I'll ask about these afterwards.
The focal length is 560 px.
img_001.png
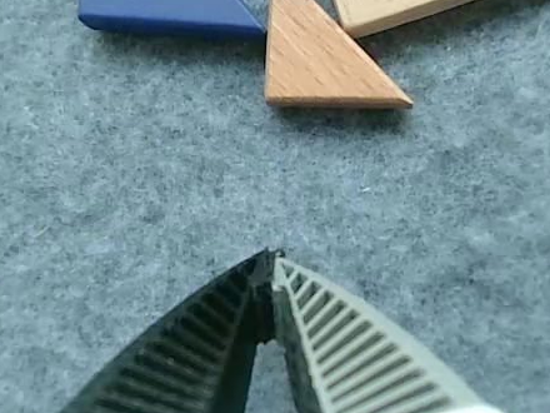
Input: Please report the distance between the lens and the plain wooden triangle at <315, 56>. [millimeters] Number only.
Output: 128
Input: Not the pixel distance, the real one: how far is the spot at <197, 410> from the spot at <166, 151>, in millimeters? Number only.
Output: 74
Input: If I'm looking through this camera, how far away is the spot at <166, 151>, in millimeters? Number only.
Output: 144
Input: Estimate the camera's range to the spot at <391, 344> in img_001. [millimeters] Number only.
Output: 94
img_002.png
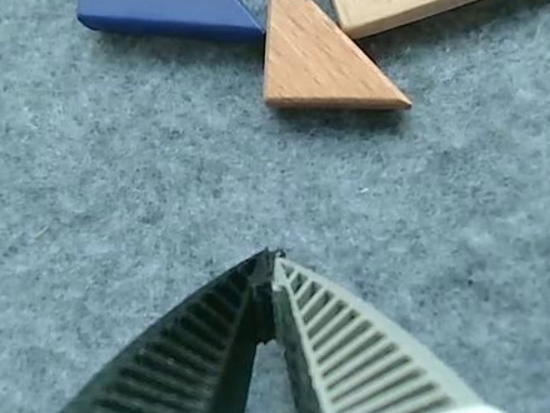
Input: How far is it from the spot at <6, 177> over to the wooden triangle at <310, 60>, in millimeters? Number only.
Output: 85
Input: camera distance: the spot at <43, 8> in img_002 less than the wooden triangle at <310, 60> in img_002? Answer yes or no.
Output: no
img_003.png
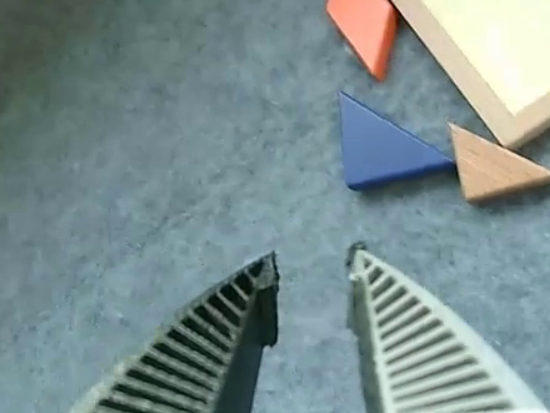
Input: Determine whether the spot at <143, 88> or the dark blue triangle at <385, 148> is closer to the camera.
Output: dark blue triangle at <385, 148>
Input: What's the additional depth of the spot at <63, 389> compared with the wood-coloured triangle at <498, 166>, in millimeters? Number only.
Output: 123
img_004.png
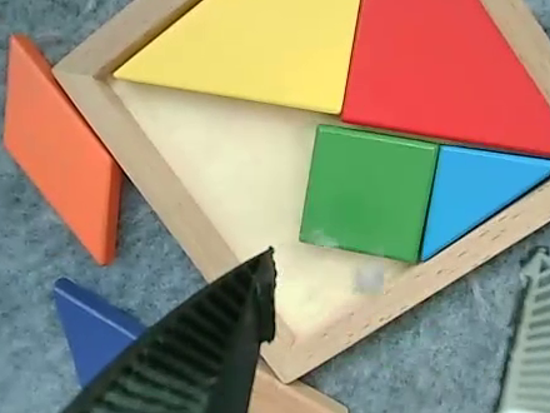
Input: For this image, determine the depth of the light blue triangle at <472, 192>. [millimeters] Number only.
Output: 157
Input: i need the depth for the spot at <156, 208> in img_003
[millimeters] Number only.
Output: 317
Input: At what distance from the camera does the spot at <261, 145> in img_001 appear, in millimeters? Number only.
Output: 139
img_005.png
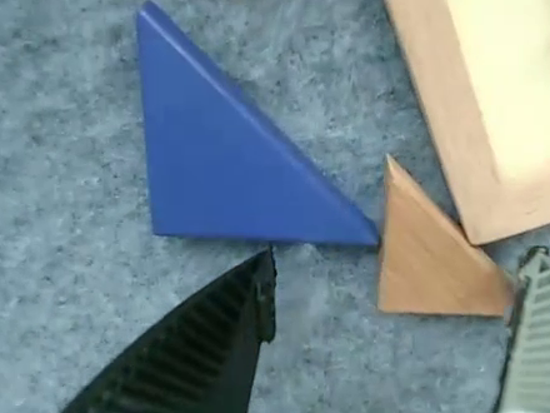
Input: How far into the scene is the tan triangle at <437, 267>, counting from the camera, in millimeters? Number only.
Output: 115
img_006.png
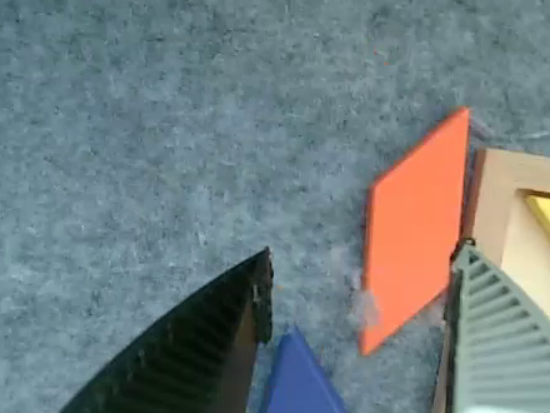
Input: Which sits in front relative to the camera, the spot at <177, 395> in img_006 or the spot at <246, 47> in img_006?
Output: spot at <177, 395> in img_006
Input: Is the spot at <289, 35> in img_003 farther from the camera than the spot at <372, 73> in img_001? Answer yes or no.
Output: yes
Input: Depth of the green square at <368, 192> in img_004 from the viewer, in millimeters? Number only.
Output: 162
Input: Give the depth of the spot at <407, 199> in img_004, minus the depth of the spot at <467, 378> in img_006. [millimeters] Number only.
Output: 75
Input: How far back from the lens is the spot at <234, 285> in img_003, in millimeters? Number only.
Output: 118
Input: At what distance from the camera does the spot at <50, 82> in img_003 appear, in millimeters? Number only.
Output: 404
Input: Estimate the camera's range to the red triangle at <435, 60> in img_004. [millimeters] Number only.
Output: 152
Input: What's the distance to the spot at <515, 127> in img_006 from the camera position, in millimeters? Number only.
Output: 160
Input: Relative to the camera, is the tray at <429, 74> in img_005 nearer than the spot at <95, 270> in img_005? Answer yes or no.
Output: yes
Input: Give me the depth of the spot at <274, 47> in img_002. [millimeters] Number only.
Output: 130
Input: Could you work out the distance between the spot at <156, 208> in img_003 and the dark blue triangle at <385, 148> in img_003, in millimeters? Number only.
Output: 141
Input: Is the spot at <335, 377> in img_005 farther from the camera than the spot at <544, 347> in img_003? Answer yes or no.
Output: no
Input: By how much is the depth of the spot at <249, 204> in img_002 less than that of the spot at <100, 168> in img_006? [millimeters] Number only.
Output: 27
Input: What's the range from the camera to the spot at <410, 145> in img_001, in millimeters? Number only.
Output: 132
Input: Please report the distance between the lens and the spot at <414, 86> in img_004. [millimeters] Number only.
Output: 154
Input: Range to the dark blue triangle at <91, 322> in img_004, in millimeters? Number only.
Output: 185
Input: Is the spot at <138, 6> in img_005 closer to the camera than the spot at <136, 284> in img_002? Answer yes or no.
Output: yes
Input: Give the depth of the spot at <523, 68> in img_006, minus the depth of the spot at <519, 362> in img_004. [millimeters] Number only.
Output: 71
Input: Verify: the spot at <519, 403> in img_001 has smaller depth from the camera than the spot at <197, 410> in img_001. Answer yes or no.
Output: no
